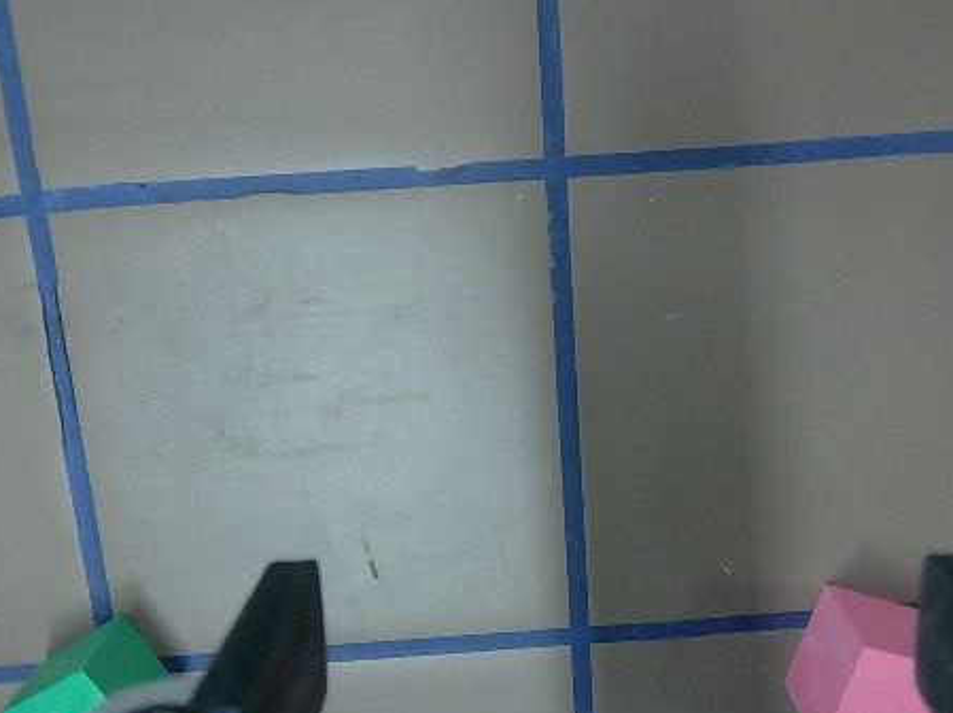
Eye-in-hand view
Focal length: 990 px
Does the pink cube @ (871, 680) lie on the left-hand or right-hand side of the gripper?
right
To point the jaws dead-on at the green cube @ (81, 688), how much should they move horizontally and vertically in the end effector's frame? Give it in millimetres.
232 to the left; 183 down
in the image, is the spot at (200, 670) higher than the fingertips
no
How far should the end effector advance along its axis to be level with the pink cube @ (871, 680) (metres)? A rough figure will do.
0.27
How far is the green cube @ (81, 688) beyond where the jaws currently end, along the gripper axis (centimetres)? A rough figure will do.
26
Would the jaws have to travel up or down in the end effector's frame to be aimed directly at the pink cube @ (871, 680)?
down
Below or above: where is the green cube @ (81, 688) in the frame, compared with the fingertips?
below
